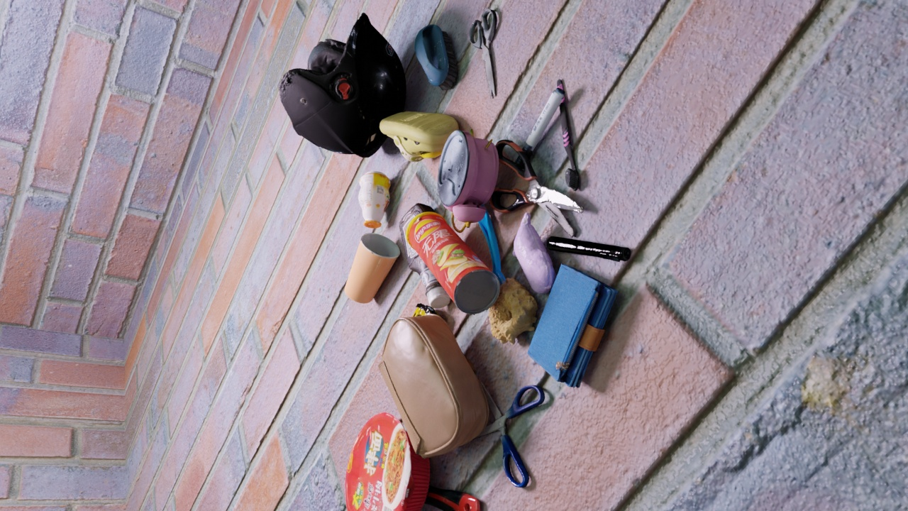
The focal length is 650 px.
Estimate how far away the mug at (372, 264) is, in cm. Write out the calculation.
Edges: (386, 237), (349, 299)
Real size across the view ≈ 13.7 cm
Apparent size = √((386 - 349)² + (299 - 237)²) = 72 px
Distance from the camera = focal length · real size / apparent size = 650 · 13.7 / 72 = 123.7 cm
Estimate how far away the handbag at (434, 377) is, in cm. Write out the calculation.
Edges: (403, 317), (459, 447)
Real size across the view ≈ 21.0 cm
Apparent size = √((459 - 403)² + (447 - 317)²) = 142 px
Distance from the camera = focal length · real size / apparent size = 650 · 21.0 / 142 = 96.1 cm
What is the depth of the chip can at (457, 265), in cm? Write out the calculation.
Edges: (407, 212), (490, 307)
Real size across the view ≈ 18.9 cm
Apparent size = √((490 - 407)² + (307 - 212)²) = 126 px
Distance from the camera = focal length · real size / apparent size = 650 · 18.9 / 126 = 97.5 cm
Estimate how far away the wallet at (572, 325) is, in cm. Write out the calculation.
Edges: (591, 277), (551, 376)
Real size across the view ≈ 13.4 cm
Apparent size = √((591 - 551)² + (376 - 277)²) = 107 px
Distance from the camera = focal length · real size / apparent size = 650 · 13.4 / 107 = 81.4 cm
